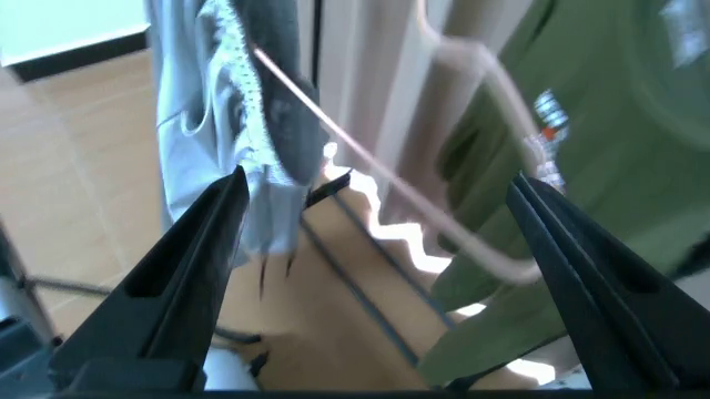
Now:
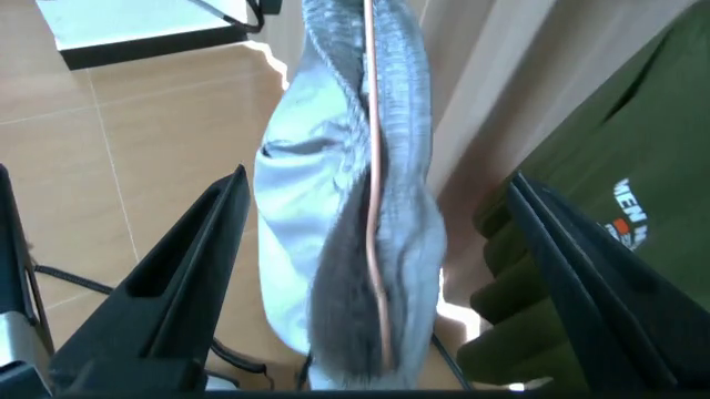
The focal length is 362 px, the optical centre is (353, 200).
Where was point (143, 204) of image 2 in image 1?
[119, 205]
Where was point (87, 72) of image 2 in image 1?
[38, 85]
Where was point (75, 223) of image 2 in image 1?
[54, 233]
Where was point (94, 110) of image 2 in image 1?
[54, 121]
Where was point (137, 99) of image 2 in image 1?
[96, 104]
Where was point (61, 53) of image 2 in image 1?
[9, 68]
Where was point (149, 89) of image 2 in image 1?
[107, 93]
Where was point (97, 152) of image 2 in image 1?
[63, 162]
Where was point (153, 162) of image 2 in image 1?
[123, 164]
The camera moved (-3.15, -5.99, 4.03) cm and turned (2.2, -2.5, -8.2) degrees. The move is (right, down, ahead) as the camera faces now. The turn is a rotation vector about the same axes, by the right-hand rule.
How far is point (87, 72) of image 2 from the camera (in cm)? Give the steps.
In image 1: (38, 85)
Lens distortion: small
With the camera's turn undone = (38, 85) rotated by (-2.2, 2.5, 8.2) degrees = (86, 63)
Parallax in y = 63 - 72 = -9 px, too small to triangulate
Depth by eye ≈ 156.8 cm
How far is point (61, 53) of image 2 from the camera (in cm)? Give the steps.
In image 1: (9, 68)
Lens distortion: small
With the camera's turn undone = (9, 68) rotated by (-2.2, 2.5, 8.2) degrees = (62, 44)
Parallax in y = 44 - 53 = -9 px, too small to triangulate
Depth by eye ≈ 154.8 cm
